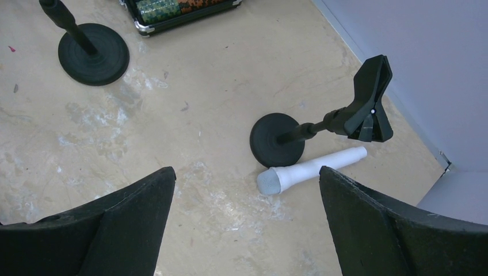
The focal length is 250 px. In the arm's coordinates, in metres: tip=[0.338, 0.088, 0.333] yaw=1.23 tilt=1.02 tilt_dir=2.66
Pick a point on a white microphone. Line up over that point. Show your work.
White microphone: at (311, 169)
Spot straight below the gripper: (208, 188)
Gap right in the picture ≈ 0.185 m
Gap up in the picture ≈ 0.034 m
Picture right, in the arm's axes = (cos(yaw), sin(yaw)) = (cos(1.23), sin(1.23)) = (0.334, 0.942)
Picture up, in the arm's axes = (-sin(yaw), cos(yaw)) = (-0.942, 0.334)
Move = gap right × picture right + gap up × picture up = 0.185 × (0.334, 0.942) + 0.034 × (-0.942, 0.334) = (0.030, 0.186) m
New position = tip + move = (0.338, 0.088) + (0.030, 0.186) = (0.368, 0.274) m
Distance to move = √(0.030² + 0.186²) = 0.188 m
Lined up before the move (within 0.02 m)? 0.188 ≥ 0.02, so no
